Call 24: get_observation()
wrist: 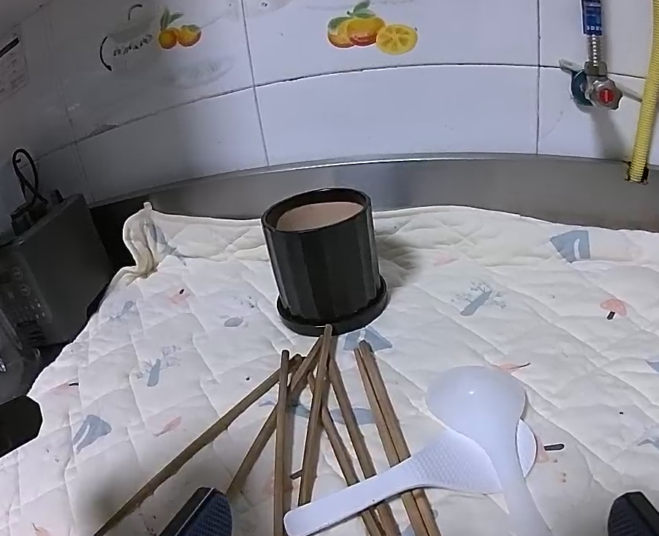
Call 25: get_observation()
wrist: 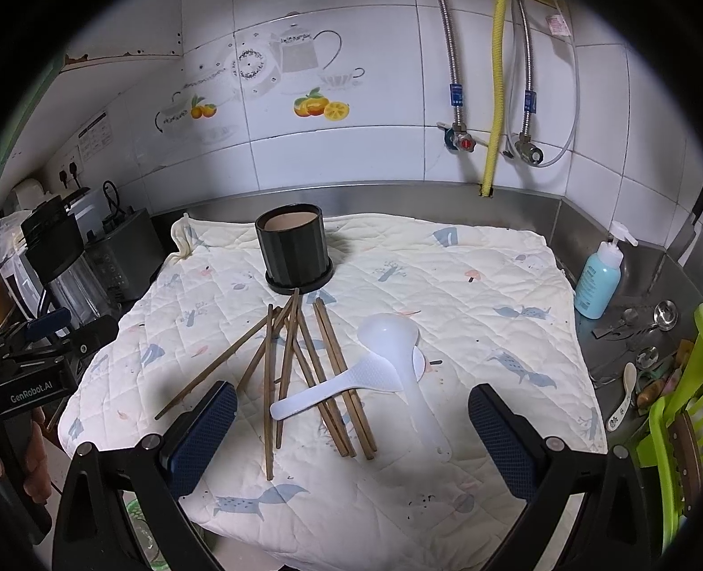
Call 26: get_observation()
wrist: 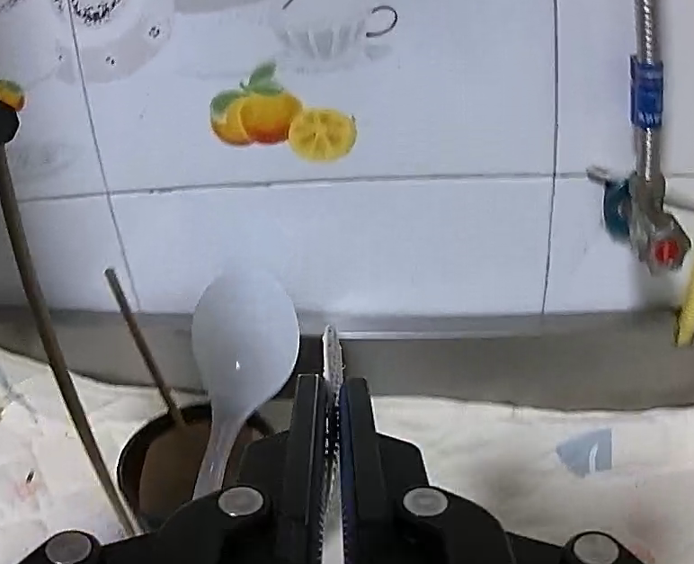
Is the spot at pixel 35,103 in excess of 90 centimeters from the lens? no
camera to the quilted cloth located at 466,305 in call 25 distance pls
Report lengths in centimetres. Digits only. 36.7
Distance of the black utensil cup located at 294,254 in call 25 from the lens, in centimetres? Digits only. 38.2
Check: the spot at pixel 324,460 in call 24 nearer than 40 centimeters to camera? yes
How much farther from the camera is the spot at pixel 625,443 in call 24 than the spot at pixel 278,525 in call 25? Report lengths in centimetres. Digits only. 8.1
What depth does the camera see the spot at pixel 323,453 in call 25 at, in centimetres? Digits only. 22.2
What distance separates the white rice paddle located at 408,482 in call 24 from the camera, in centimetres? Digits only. 25.1
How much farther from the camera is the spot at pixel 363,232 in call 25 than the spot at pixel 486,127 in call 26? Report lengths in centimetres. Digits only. 17.7
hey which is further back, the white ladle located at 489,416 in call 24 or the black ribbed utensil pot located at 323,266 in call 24 black ribbed utensil pot
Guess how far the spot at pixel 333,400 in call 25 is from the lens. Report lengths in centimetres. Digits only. 26.7
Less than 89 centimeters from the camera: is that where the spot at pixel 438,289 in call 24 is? yes
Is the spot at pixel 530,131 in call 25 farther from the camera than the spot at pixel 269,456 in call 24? yes
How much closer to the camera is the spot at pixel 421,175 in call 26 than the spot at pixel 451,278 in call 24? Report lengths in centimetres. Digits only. 10.9
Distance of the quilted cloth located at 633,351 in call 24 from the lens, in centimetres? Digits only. 32.1
